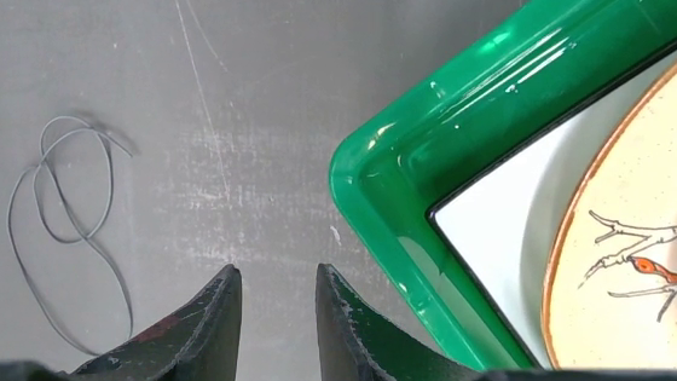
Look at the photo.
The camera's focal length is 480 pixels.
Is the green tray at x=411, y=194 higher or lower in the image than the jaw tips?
The green tray at x=411, y=194 is higher in the image.
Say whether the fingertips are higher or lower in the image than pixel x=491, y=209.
In the image, the fingertips appear lower than pixel x=491, y=209.
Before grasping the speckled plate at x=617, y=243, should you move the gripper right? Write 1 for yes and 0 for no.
1
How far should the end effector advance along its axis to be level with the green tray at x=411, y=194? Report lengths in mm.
59 mm along the approach axis.
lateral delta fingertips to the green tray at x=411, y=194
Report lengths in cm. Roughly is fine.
6 cm right, roughly.
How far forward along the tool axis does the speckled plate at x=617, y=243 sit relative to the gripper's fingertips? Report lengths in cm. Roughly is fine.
About 2 cm, forward only.
